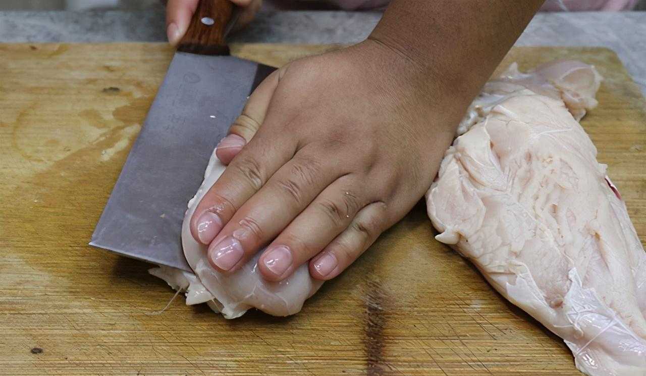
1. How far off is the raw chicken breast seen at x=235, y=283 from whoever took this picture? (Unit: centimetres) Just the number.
61.4
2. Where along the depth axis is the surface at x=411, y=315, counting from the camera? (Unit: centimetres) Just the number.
64.7
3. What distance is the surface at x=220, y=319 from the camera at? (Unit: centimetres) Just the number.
64.0
